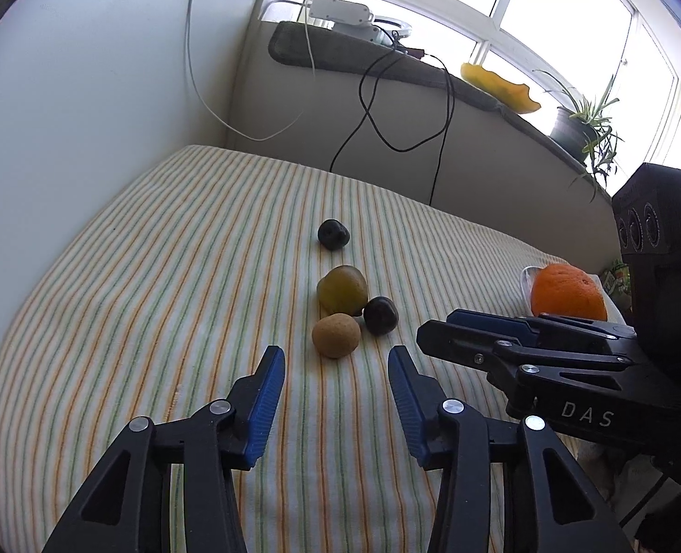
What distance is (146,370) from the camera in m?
0.112

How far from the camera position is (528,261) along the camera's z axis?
351mm

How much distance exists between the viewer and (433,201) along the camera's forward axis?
0.549 m

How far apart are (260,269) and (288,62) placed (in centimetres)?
39.1

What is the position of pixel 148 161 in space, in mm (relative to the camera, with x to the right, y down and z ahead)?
(-203, -124, 234)

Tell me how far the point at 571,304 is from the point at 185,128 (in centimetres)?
44.5

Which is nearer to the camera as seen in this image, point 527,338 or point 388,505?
point 388,505

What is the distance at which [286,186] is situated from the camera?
276 mm

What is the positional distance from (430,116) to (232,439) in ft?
1.712

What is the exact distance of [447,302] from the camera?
0.223 m

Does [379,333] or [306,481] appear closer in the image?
[306,481]

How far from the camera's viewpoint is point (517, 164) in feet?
1.565

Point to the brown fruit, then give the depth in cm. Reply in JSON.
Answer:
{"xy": [336, 334], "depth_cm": 14.7}

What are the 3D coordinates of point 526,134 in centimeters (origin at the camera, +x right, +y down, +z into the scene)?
(37.5, -28.7, 42.9)

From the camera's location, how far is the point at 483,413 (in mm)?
150

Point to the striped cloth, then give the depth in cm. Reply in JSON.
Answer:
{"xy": [158, 269], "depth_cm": 15.8}

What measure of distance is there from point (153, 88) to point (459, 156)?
0.506 m

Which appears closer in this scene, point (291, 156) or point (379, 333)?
point (379, 333)

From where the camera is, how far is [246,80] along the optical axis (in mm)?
384
